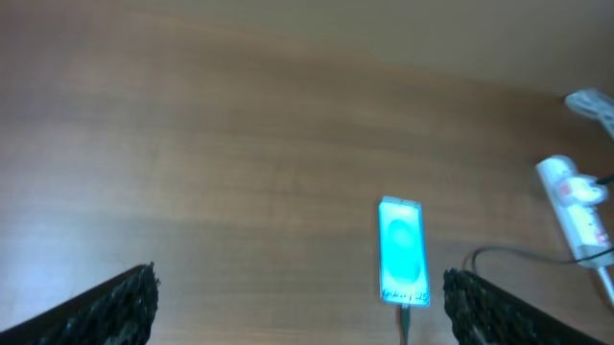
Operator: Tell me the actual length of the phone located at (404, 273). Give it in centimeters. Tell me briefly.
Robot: Roughly 15.6cm.
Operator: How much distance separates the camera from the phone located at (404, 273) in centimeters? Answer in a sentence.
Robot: I'd estimate 42.9cm.
